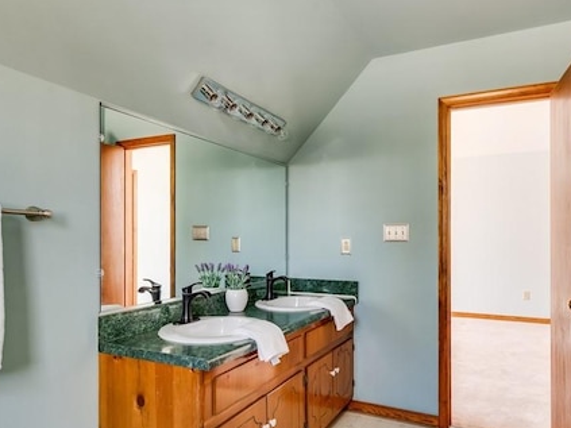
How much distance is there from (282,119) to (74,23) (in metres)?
1.31

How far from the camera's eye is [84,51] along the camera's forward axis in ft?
4.75

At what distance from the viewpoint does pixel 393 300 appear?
2.44 metres

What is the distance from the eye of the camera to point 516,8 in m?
1.94

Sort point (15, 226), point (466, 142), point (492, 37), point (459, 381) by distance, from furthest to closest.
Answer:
point (466, 142), point (459, 381), point (492, 37), point (15, 226)

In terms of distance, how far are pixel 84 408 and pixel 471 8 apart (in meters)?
2.60

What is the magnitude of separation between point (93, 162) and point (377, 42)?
1.76 m

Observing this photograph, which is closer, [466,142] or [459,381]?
[459,381]

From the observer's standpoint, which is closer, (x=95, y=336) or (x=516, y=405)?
(x=95, y=336)

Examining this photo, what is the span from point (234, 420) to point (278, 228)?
4.95 feet

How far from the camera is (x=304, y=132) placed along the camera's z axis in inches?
108

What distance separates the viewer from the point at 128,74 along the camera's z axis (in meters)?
1.62

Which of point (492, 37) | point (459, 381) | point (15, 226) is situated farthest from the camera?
point (459, 381)

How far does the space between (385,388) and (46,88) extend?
242 cm

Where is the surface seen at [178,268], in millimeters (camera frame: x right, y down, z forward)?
(-541, 286, 2044)

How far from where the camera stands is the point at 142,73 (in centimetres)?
166

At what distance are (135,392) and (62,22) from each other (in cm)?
131

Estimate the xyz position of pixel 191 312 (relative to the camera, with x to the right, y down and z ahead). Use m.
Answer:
(-0.44, 0.48, 1.87)

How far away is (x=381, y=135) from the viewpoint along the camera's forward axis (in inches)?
100

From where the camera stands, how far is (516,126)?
4.02 metres

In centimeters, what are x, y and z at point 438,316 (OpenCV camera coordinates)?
(98, 65, 229)

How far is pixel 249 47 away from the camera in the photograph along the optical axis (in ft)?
6.18

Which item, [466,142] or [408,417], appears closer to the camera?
[408,417]
